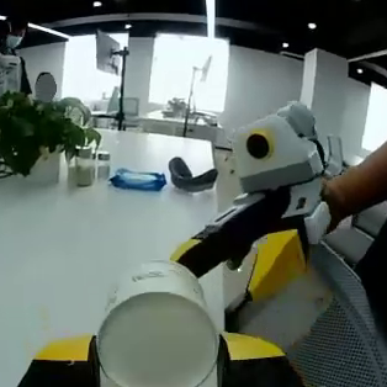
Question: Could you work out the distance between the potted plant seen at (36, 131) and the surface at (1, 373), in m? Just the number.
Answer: 0.628

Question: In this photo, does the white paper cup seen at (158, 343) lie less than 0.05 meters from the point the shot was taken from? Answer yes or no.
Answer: No.

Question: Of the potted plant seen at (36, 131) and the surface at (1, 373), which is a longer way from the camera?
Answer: potted plant seen at (36, 131)

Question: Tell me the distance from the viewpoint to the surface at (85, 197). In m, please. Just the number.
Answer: 0.699

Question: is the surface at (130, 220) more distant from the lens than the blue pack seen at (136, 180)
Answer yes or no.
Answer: No.

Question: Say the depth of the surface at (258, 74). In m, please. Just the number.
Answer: 5.122

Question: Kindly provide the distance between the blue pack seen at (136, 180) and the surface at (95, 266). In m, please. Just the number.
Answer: 0.427

